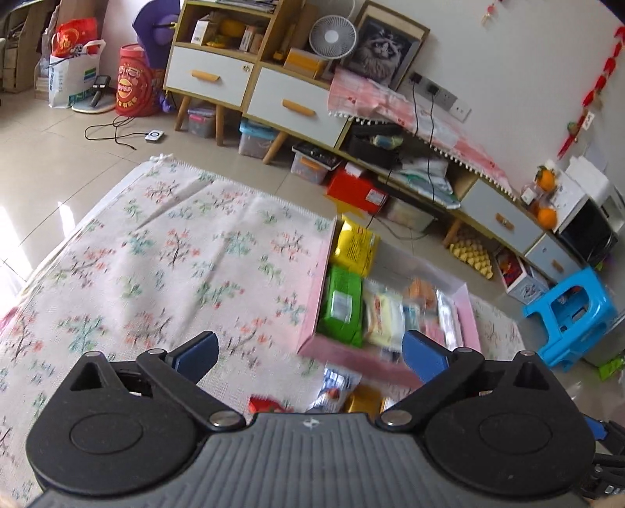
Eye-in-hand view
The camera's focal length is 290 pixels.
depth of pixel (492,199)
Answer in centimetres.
Pixel (492,199) sits about 98.2 cm away.

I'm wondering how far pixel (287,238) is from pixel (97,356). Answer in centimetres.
Straight line: 32.7 cm.

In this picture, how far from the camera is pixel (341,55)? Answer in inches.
33.5 in, roughly.

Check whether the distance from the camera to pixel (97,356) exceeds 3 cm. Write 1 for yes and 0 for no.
1

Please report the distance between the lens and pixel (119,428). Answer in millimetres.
Roughly 47 mm.

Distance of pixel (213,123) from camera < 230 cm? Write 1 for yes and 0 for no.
1

